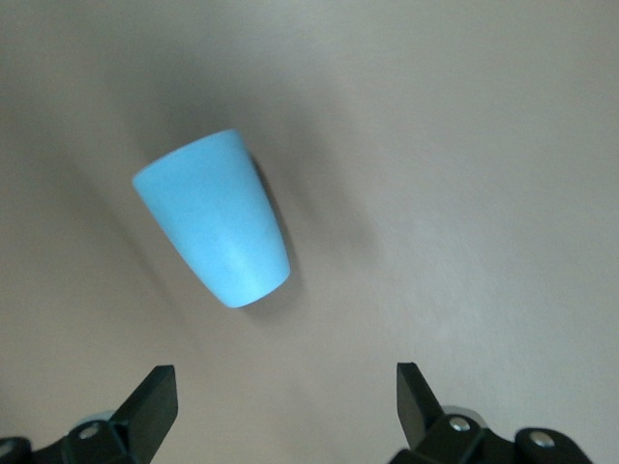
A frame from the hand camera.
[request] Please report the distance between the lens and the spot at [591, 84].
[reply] 0.252 metres.
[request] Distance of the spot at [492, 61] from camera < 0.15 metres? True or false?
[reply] False.
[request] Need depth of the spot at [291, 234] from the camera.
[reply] 0.289 metres.
